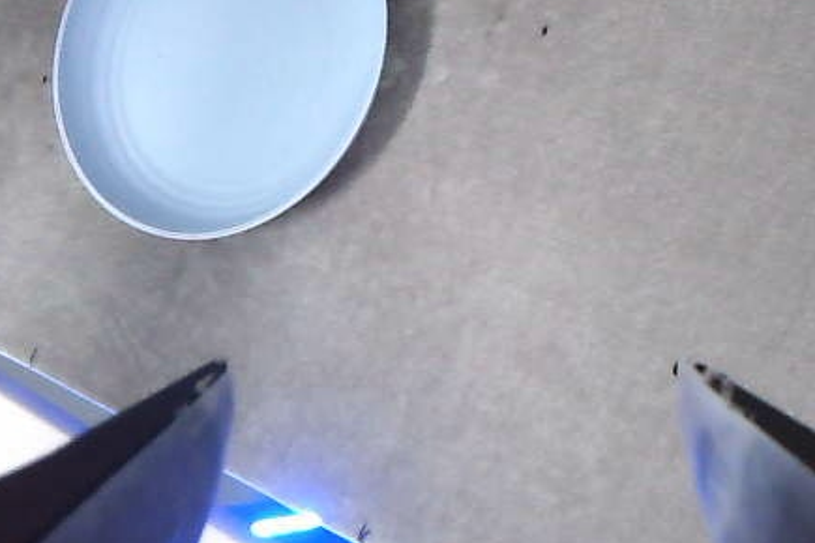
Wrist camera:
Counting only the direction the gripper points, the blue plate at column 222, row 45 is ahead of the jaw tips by 34.1 cm.
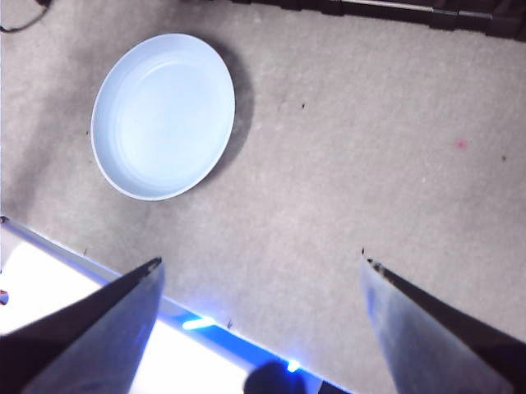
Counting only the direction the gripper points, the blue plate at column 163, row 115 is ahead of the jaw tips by 34.9 cm.
